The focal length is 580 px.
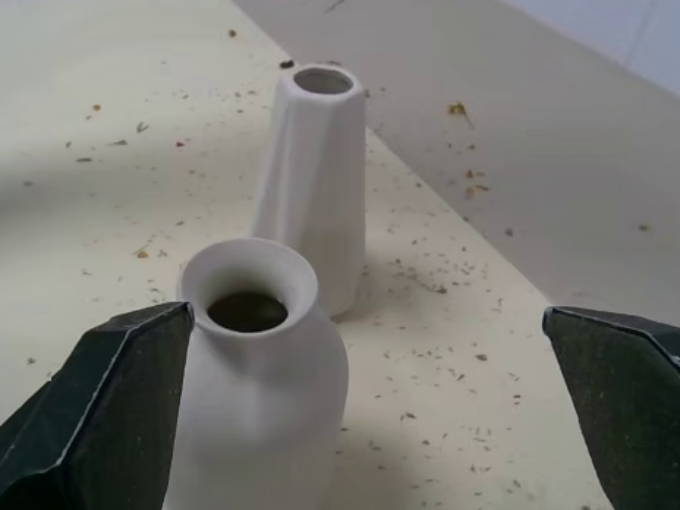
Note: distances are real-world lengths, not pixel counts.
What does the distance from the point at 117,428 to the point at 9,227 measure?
378 mm

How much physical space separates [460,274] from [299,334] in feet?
0.800

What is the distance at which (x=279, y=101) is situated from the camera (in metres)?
0.288

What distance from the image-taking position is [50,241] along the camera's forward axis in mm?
381

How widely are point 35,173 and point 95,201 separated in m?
0.061

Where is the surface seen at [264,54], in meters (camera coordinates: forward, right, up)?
(0.649, -0.085, 0.225)

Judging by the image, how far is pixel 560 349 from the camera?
0.336 ft

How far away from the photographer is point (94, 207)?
16.26 inches

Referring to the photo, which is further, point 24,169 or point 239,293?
point 24,169

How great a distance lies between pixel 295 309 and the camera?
0.198 m

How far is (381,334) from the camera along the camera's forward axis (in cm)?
35.8

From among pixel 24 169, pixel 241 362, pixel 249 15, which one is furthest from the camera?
pixel 249 15

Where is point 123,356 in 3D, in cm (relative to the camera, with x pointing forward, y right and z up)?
(7.1, -2.7, -1.3)

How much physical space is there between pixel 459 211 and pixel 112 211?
266mm

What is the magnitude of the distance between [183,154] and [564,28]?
0.547 meters

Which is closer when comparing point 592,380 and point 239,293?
point 592,380

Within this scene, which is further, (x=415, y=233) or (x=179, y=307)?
(x=415, y=233)

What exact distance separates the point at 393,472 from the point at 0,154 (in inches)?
15.08

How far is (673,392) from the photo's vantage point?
70 millimetres

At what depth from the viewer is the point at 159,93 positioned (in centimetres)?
55.2

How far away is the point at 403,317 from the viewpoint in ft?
1.220

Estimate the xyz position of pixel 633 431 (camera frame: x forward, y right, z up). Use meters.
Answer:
(0.078, 0.040, -0.024)

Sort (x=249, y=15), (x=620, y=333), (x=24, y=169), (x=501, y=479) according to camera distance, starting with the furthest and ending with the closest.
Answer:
1. (x=249, y=15)
2. (x=24, y=169)
3. (x=501, y=479)
4. (x=620, y=333)
